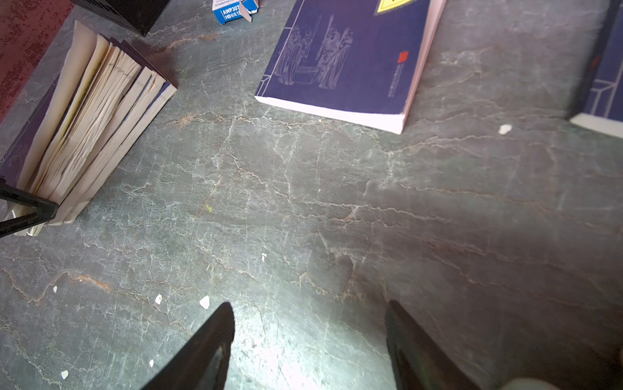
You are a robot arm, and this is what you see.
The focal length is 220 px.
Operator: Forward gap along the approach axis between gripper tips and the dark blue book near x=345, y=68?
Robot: 13.2 cm
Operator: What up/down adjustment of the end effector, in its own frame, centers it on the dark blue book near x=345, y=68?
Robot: 9.2 cm up
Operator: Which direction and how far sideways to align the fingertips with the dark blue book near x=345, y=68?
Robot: 2.8 cm to the right
